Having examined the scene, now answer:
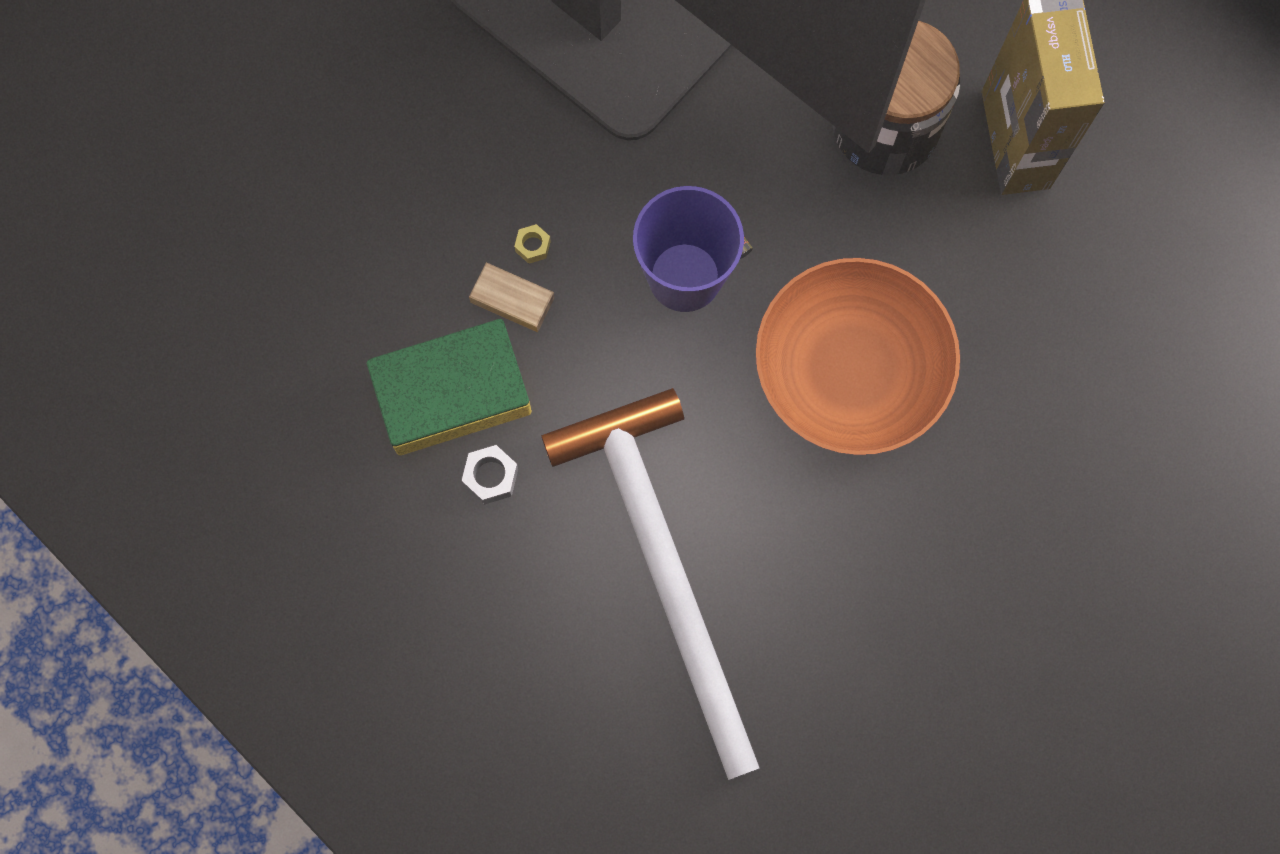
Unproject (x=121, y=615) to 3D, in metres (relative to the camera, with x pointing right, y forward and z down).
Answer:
(-0.400, 1.363, 0.145)

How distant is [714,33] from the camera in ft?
4.816

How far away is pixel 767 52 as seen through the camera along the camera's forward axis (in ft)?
4.321

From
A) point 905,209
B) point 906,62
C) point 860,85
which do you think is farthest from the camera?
point 905,209

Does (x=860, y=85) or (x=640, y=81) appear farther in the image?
(x=640, y=81)

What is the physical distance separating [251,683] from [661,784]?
32.2 centimetres

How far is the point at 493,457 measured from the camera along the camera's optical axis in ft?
4.510

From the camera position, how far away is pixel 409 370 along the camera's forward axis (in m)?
1.370

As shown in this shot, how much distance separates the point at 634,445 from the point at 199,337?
361 mm

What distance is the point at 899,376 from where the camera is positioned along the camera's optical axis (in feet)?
4.613

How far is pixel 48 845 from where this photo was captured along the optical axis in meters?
2.238

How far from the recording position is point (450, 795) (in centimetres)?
133.3

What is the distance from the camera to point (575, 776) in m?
1.336

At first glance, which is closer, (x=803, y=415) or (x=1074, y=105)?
(x=1074, y=105)

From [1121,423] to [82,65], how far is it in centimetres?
89.9

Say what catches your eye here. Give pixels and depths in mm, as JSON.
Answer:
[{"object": "nut", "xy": [528, 234], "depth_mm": 1427}, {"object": "sponge", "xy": [449, 387], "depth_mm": 1366}]

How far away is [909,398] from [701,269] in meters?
0.196

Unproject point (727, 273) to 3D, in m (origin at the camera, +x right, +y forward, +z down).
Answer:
(0.066, 1.331, -0.116)
